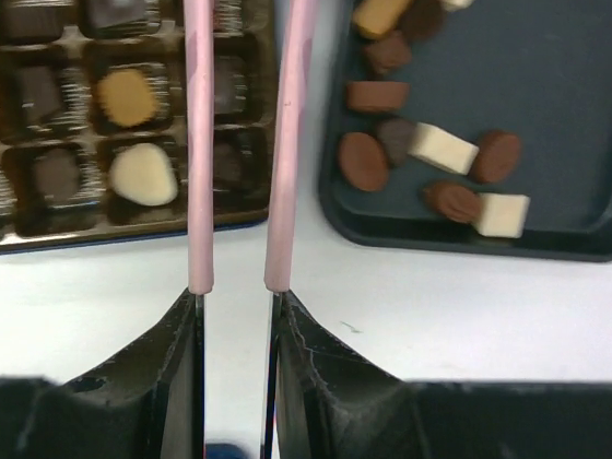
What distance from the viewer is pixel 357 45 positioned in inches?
10.95

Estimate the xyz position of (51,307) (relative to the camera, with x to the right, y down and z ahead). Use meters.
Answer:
(-0.153, 0.047, 0.265)

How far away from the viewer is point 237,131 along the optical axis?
245mm

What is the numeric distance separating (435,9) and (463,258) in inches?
6.30

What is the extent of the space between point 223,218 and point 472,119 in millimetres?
180

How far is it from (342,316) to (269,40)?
7.22 inches

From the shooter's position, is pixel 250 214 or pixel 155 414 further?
pixel 250 214

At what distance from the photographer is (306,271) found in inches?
12.12

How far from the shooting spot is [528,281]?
35.8cm

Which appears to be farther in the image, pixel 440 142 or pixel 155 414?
pixel 440 142

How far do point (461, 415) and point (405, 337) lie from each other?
1.045ft

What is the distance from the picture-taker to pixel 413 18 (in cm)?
27.2

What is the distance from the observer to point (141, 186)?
0.244 metres

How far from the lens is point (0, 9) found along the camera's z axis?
207 millimetres

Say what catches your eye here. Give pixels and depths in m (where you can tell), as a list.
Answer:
- compartment box (67, 237): 0.210 m
- pink tweezers (198, 141)
- dark tray (569, 86): 0.330 m

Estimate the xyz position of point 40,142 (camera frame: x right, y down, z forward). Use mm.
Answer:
(-129, -43, 217)

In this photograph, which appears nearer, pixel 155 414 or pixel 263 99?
pixel 155 414

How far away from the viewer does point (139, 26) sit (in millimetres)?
228
